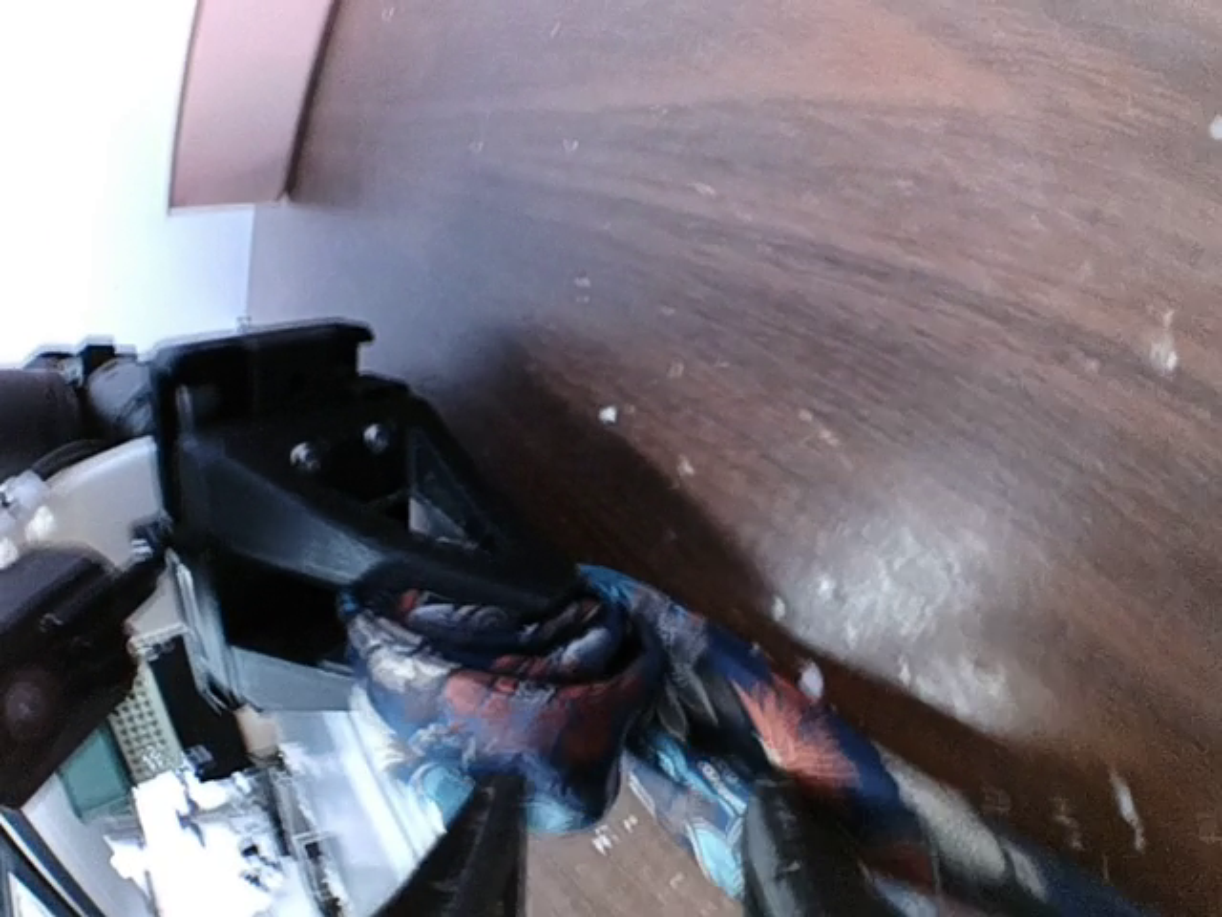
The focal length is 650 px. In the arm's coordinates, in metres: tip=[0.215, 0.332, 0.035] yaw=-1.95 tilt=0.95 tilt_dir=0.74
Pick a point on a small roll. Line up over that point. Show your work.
Small roll: pixel (514, 669)
Going straight down, the gripper lands at: (685, 777)
Gap right in the picture ≈ -0.016 m
Gap up in the picture ≈ 0.021 m
Picture right, in the arm's axes = (cos(yaw), sin(yaw)) = (cos(-1.95), sin(-1.95)) = (-0.370, -0.929)
Picture up, in the arm's axes = (-sin(yaw), cos(yaw)) = (0.929, -0.370)
Move = gap right * picture right + gap up * picture up = -0.016 * (-0.370, -0.929) + 0.021 * (0.929, -0.370) = (0.025, 0.007) m
Target = tip + move = (0.215, 0.332) + (0.025, 0.007) = (0.240, 0.339) m
Distance to move = sqrt(0.025^2 + 0.007^2) = 0.026 m
Lined up before the move (within 0.02 m)? 0.026 >= 0.02, so no
